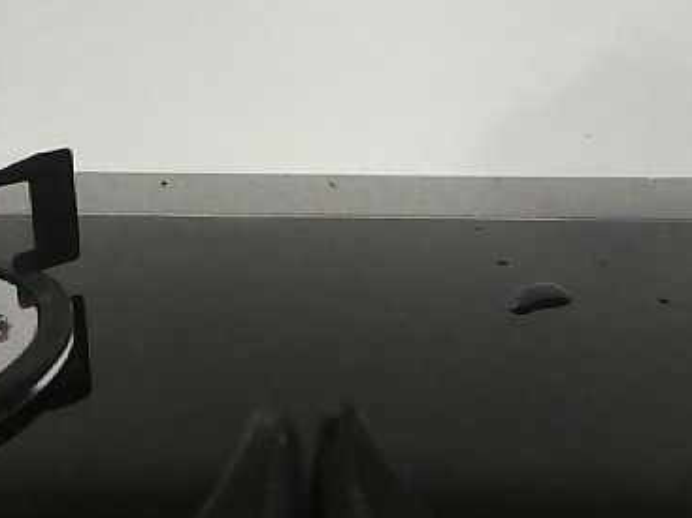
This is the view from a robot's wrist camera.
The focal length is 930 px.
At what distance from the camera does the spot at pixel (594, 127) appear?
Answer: About 56.6 cm from the camera.
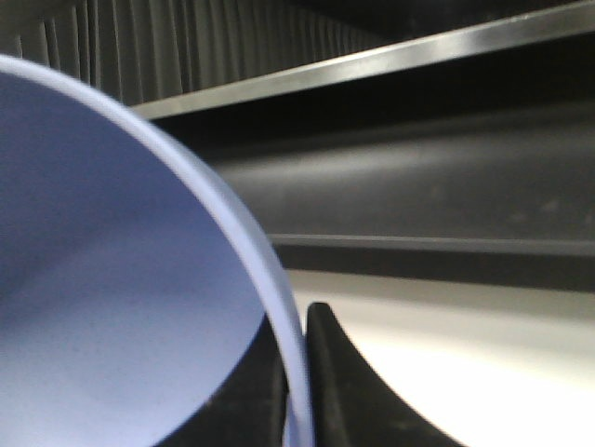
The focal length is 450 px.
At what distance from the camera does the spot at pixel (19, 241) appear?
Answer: About 14.4 cm from the camera.
